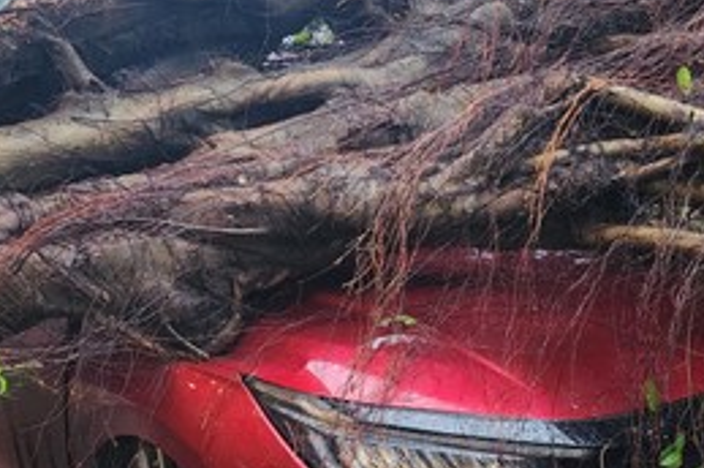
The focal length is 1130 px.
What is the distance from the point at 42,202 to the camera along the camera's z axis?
146 inches

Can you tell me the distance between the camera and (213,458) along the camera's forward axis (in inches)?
125

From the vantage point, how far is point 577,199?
304 cm

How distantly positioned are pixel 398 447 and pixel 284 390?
378 mm

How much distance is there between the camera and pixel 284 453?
2.98 m

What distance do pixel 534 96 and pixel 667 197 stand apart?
51 centimetres

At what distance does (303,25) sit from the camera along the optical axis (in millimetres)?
4876

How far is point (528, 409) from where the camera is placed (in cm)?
289

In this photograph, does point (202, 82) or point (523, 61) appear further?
point (202, 82)

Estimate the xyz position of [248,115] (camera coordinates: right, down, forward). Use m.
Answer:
(-0.39, -0.45, 4.35)

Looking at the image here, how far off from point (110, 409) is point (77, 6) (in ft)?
5.17

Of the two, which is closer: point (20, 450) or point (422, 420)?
point (422, 420)

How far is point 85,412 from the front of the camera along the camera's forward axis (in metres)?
3.81

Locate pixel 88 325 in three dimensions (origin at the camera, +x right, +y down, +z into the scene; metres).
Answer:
(-0.78, 0.27, 3.44)

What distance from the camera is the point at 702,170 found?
2848 mm

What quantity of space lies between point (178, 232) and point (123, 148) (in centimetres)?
95

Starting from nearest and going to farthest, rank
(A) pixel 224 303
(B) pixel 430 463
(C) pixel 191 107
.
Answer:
(B) pixel 430 463 < (A) pixel 224 303 < (C) pixel 191 107

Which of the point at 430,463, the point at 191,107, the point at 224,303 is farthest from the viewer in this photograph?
the point at 191,107

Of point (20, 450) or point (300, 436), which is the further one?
point (20, 450)

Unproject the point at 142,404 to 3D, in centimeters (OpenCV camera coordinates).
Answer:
(-63, 51, 351)

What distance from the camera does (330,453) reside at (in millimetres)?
2928

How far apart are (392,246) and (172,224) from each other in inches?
27.4

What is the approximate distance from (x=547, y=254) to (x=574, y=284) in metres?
0.24
